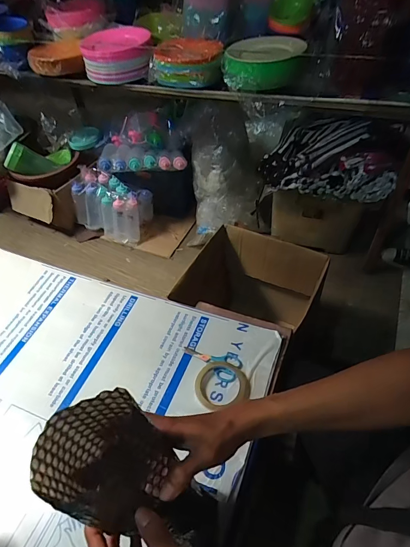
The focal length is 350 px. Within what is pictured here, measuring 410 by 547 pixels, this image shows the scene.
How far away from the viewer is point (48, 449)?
12.68 inches

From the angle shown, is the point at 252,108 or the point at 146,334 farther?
the point at 252,108

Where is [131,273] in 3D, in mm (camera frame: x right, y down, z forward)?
(-319, 1, 1514)

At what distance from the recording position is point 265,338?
72.9 cm

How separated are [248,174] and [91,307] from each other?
2.998 feet

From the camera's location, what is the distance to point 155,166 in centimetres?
141.4

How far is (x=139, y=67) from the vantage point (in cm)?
111.8

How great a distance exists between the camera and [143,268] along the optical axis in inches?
59.85

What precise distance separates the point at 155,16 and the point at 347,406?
1356 millimetres

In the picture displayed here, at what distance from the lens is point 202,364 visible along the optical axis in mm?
699

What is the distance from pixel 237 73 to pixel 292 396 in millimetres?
941

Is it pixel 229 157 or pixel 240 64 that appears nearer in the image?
pixel 240 64

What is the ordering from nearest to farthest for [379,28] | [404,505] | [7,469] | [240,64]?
1. [404,505]
2. [7,469]
3. [379,28]
4. [240,64]

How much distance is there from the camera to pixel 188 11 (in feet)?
3.388

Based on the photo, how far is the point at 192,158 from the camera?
1.433 meters

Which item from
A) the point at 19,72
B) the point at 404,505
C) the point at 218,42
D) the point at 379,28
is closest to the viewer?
the point at 404,505

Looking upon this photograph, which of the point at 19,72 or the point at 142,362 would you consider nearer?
the point at 142,362

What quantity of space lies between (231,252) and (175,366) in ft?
1.688

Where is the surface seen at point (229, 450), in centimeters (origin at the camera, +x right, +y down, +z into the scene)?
(2.8, 19.8, 38.9)

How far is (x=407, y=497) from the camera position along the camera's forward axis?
0.407 m

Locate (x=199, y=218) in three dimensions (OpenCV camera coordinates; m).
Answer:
(-0.023, -0.241, 1.514)

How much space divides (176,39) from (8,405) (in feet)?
3.751

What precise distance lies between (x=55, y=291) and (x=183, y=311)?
1.075 ft
